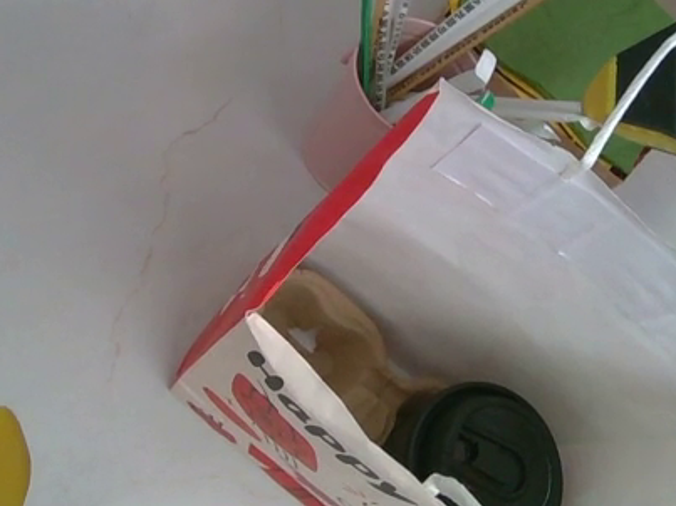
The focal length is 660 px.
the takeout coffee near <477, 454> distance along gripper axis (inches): 6.8
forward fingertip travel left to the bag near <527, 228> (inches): 7.2
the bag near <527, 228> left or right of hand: right
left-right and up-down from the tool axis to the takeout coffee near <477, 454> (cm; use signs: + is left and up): [-6.5, -19.0]
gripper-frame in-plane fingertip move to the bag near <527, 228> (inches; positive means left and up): [-3.0, -2.6]
